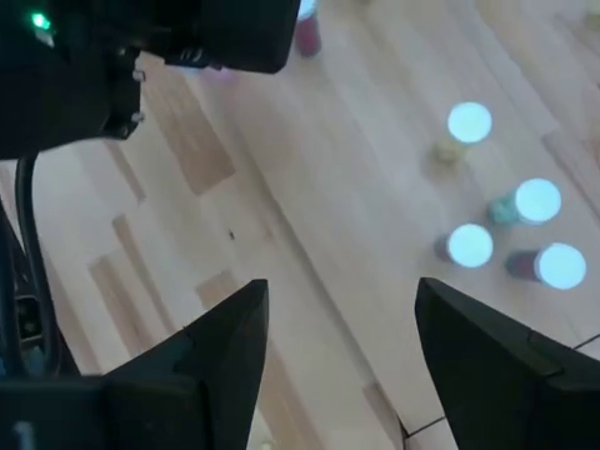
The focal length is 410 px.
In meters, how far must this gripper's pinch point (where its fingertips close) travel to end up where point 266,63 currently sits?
0.134

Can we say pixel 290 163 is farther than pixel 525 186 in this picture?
Yes

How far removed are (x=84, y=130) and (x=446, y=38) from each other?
278 mm

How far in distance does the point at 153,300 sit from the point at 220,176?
134 mm

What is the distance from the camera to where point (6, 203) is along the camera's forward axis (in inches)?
16.89

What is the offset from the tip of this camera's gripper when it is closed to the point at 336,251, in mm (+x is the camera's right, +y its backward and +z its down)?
(16, -211, 2)

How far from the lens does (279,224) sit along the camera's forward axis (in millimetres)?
375

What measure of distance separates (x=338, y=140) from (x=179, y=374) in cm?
28.7

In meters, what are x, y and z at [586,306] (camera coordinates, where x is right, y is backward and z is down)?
(0.206, -0.285, 0.059)

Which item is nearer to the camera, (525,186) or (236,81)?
(525,186)

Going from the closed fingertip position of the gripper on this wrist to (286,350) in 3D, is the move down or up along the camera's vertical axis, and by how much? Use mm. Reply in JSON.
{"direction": "down", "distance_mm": 93}

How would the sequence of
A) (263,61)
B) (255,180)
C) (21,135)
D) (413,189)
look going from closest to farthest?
(21,135), (263,61), (413,189), (255,180)

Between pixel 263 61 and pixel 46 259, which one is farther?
pixel 46 259

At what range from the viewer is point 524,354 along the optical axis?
6.4 cm

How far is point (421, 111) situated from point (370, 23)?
8.6 centimetres

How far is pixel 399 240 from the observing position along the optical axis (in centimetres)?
31.2

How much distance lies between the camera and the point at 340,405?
1.154ft

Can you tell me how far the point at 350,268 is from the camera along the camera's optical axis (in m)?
0.317

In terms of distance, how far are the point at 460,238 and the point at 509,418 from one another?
194mm

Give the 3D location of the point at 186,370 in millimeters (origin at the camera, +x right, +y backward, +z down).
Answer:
(-17, -60, 22)

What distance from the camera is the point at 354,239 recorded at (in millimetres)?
318

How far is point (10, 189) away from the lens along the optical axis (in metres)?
0.429

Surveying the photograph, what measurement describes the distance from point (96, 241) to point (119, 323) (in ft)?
0.273

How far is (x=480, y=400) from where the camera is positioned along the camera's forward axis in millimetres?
73

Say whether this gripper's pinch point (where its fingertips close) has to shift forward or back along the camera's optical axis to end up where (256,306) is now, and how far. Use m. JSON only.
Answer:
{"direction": "back", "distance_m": 0.021}

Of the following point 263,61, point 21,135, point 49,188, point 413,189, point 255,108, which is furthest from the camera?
point 49,188

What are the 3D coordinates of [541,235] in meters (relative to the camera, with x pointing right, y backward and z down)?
(0.178, -0.294, 0.008)
